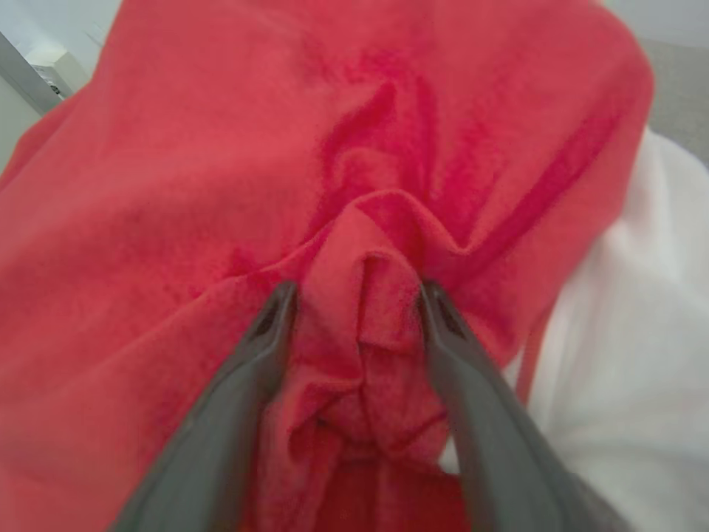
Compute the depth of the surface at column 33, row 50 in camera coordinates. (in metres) Around 0.552 m.
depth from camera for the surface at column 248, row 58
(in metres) Around 0.147 m.
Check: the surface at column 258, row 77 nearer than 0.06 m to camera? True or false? False.
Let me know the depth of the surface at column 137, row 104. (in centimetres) Around 15.0 cm.
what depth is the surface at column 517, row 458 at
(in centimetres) Around 6.0 cm.
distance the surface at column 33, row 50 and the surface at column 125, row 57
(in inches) Around 24.7 in.
